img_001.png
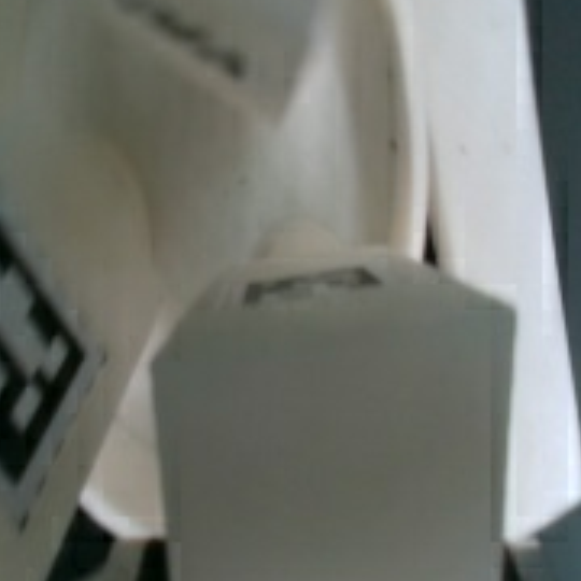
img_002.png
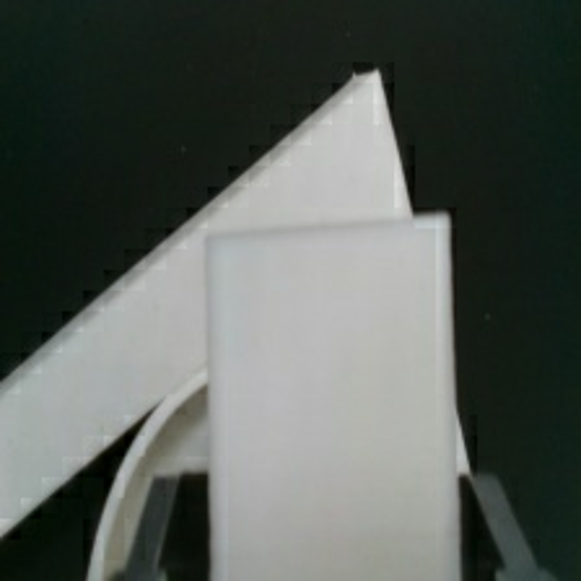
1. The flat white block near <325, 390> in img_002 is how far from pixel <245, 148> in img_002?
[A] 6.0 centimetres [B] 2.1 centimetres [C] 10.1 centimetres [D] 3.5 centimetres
A
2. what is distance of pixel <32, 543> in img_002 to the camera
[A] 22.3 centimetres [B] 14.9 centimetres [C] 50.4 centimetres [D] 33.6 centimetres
B
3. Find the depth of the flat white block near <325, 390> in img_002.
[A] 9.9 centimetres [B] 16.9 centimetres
A
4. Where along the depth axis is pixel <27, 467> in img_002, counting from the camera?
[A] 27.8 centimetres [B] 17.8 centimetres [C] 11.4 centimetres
C
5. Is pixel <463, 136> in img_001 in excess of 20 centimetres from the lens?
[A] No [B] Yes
A
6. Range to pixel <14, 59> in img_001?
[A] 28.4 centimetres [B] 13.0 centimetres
B
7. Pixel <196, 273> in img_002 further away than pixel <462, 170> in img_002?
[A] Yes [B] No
B
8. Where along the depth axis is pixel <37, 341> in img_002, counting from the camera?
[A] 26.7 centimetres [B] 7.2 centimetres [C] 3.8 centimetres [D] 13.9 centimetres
D
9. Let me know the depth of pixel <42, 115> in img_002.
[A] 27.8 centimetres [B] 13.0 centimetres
B
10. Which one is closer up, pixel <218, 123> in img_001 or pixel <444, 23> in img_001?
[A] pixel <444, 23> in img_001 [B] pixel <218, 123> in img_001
A
